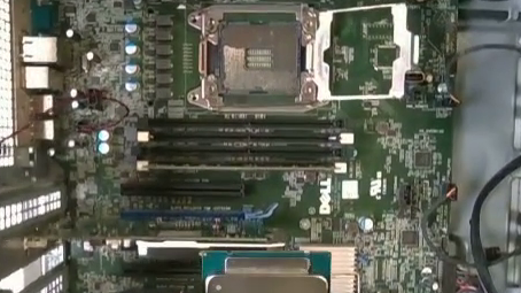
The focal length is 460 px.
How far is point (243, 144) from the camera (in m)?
0.333
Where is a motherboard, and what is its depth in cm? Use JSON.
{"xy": [259, 101], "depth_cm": 33.1}
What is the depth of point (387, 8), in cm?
32.6
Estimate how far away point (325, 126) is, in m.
0.331
